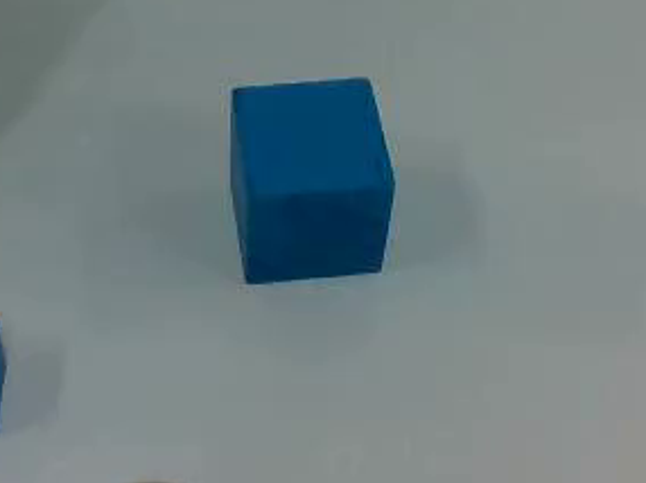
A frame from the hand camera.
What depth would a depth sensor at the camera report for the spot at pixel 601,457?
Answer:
44.7 centimetres
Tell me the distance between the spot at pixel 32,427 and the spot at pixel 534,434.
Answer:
16.2 centimetres
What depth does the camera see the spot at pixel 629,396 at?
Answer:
46.2 centimetres
